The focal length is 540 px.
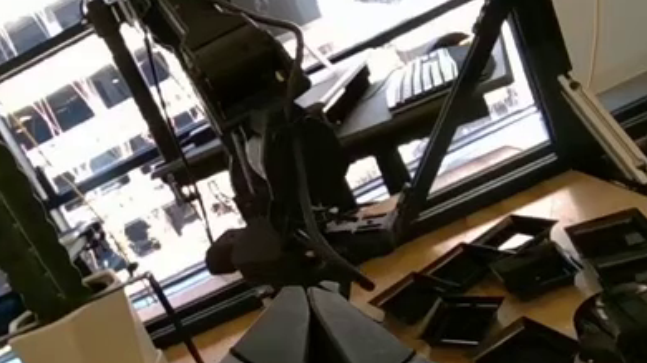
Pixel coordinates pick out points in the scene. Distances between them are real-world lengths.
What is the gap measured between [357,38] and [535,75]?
249.4 cm

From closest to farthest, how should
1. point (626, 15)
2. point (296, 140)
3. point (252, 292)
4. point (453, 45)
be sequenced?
1. point (296, 140)
2. point (252, 292)
3. point (453, 45)
4. point (626, 15)

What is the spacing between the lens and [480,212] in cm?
67.1

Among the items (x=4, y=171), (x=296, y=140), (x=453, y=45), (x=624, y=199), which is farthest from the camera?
(x=453, y=45)

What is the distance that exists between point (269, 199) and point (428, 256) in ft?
0.83

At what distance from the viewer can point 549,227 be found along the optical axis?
1.803 feet

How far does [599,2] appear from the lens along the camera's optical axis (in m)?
2.52

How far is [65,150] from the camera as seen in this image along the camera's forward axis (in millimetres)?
3082

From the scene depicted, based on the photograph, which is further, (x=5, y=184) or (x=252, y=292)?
(x=252, y=292)

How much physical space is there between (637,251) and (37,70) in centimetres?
320.8

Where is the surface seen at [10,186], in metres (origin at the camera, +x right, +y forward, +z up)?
(-0.313, 0.503, -0.004)

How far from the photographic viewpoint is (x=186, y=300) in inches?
28.63

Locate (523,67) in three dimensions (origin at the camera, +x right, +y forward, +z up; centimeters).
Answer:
(23.1, 66.8, 13.3)

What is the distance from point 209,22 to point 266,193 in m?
0.15

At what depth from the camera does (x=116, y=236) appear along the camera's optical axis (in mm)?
3204

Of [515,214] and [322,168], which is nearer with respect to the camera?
[322,168]

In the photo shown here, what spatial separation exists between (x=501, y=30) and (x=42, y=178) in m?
3.10

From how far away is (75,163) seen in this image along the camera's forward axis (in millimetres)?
3105

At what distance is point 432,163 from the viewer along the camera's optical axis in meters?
0.68

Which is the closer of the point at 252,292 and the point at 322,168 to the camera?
the point at 322,168

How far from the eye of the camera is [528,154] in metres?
0.72

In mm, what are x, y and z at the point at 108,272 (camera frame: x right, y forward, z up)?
(-244, 580, -103)

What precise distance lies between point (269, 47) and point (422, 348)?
28.7cm
